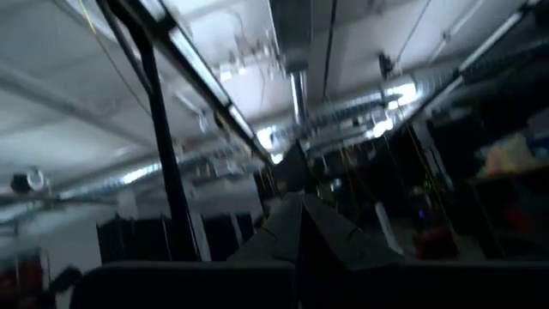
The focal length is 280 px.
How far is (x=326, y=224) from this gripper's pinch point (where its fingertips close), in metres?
0.03

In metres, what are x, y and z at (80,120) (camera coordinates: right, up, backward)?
(-1.926, 0.347, -2.706)

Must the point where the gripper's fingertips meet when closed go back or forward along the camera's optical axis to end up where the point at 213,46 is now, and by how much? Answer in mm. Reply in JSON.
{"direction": "forward", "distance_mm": 2099}

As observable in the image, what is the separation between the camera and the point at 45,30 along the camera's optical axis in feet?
5.93

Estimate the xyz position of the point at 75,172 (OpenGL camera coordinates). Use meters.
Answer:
(-2.601, -0.218, -3.575)

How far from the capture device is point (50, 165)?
3.26m

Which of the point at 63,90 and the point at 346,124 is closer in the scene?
the point at 63,90

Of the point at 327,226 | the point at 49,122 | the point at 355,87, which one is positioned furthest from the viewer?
the point at 355,87

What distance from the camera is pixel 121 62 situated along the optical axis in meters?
2.21

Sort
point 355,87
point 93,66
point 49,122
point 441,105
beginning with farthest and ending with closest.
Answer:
point 441,105 → point 355,87 → point 49,122 → point 93,66

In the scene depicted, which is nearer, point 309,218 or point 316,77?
point 309,218

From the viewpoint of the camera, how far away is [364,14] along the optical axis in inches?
91.28

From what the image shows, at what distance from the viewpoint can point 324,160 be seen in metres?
4.66

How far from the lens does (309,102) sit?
3.48 metres

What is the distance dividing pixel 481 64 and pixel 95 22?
3821 mm

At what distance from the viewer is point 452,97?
362.7cm

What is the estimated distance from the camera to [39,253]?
3.97 m

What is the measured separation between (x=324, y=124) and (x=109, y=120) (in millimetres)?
2591

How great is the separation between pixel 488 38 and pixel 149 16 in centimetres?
342.5

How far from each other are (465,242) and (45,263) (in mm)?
5691

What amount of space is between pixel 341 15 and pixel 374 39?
549 mm

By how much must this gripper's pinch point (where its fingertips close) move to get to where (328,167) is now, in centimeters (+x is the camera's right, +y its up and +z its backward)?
(84.3, -17.5, -450.8)

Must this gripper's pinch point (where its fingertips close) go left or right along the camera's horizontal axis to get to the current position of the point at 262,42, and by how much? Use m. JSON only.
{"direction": "left", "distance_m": 0.129}

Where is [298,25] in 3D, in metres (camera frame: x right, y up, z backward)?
(0.157, 0.945, -2.015)

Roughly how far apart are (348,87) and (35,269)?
4.91 m

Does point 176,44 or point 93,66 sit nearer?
point 176,44

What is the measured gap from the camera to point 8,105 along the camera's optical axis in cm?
230.1
